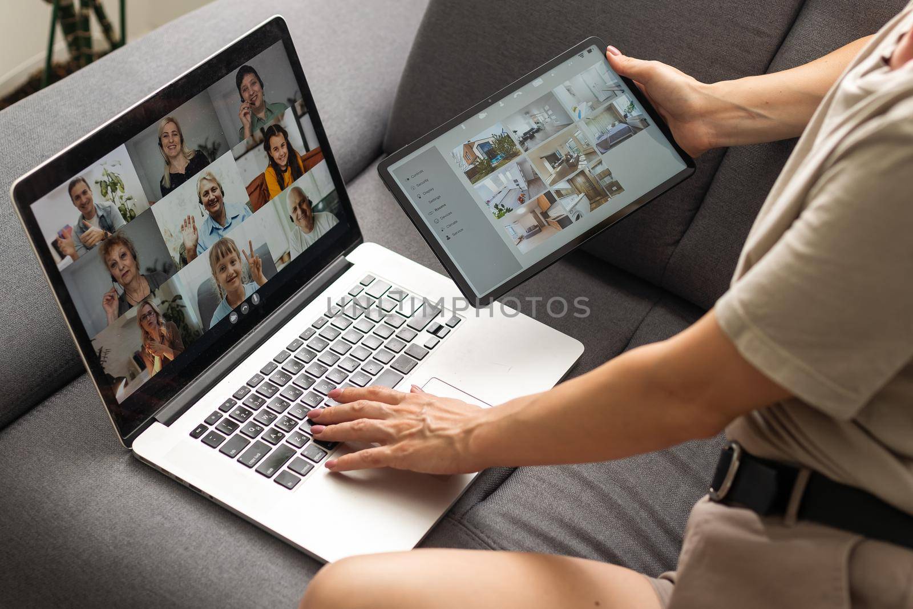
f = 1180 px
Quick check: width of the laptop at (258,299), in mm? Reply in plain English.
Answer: Approximately 291 mm.
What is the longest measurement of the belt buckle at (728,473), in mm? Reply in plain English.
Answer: About 42 mm, I think.
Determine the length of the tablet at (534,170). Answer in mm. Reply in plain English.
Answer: 245 mm or so.
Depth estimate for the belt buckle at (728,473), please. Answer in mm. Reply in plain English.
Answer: The belt buckle at (728,473) sits about 844 mm away.
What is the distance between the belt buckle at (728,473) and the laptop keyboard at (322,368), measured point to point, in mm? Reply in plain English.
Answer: It comes to 385 mm.
